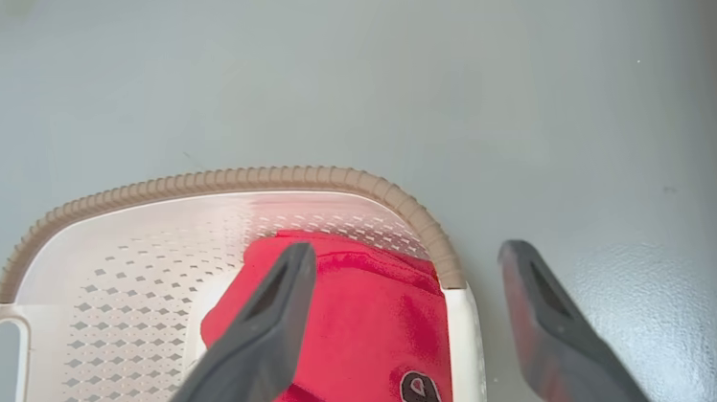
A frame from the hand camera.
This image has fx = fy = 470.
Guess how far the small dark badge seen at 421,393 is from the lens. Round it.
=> The small dark badge seen at 421,393 sits about 23 cm away.
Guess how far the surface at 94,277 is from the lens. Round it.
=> The surface at 94,277 sits about 31 cm away.
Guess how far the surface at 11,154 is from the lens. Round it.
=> The surface at 11,154 sits about 58 cm away.
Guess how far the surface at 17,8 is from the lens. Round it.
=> The surface at 17,8 sits about 66 cm away.
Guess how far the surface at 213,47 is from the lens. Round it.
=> The surface at 213,47 sits about 47 cm away.
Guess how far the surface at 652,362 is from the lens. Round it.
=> The surface at 652,362 sits about 25 cm away.
